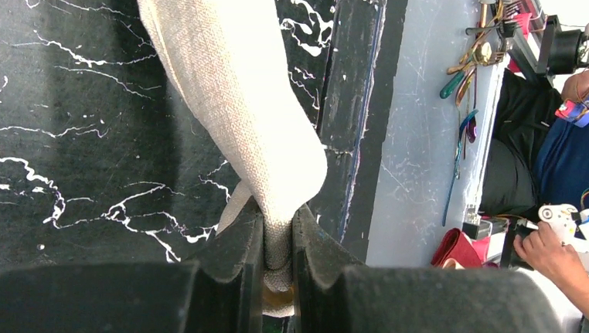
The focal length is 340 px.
Input: What is the depth value of point (392, 208)?
Output: 45.9 cm
Input: Tell me the distance between point (415, 120) and point (386, 181).
Output: 10.4 cm
Input: In three-dimensional space, how far apart are point (532, 304) and point (193, 227)?
Output: 23.4 cm
